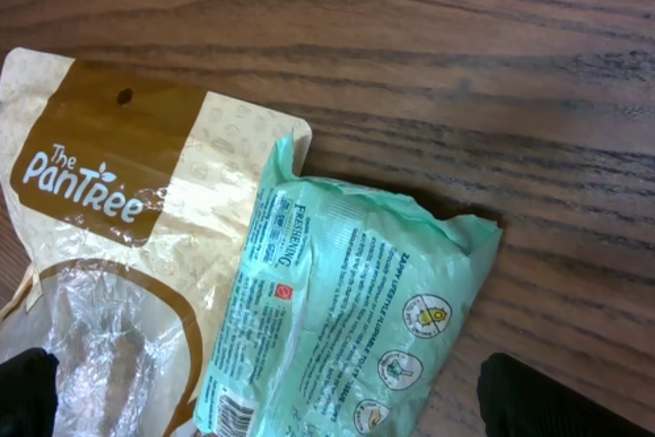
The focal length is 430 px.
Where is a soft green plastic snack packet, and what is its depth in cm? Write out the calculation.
Location: (362, 275)
Edge pixels: (234, 283), (440, 366)
Size in pixels = sqrt((440 - 234)**2 + (366 - 283)**2) = 222 px
Real size ~ 6.8 cm
Depth = focal length * real size / size in pixels = 430 * 6.8 / 222 = 13.2 cm
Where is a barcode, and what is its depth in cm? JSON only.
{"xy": [233, 413], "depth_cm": 15.5}
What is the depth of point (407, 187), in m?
0.140
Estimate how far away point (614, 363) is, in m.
0.117
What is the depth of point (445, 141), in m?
0.133
